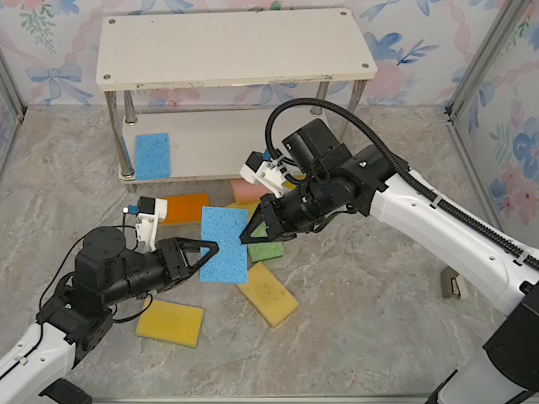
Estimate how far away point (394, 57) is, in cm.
114.8
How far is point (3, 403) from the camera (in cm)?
48.2
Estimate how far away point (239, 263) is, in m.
0.733
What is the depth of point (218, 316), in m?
0.883
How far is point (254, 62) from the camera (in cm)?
82.3
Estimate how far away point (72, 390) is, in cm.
68.4
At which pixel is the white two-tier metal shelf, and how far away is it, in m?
(273, 44), 0.856 m
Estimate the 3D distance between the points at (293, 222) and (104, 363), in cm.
44.5
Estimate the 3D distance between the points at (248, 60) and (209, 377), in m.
0.571
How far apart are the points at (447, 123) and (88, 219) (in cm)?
96.6
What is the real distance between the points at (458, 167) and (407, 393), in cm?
56.6
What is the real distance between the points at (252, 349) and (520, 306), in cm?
51.6
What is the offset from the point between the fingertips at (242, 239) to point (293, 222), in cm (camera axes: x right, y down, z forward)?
6.9, -3.8, -7.3
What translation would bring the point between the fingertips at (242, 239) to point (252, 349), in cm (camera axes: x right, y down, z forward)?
2.4, 22.1, 9.5
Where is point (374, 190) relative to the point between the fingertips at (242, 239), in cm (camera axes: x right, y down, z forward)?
14.3, -9.6, -20.3
